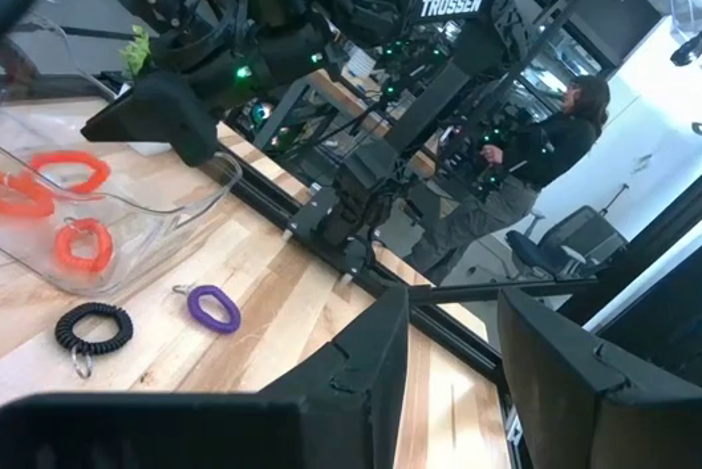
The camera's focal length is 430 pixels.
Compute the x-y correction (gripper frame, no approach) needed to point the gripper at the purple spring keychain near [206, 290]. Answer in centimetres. left by 22.6 centimetres and down by 14.7 centimetres
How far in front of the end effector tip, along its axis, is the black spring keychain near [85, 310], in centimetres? about 19.8 centimetres
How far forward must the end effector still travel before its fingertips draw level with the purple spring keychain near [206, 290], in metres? about 0.293 metres
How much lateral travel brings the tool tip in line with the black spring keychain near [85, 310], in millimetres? left by 273 millimetres
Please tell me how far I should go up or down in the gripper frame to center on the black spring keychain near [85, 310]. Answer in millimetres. down by 116 millimetres
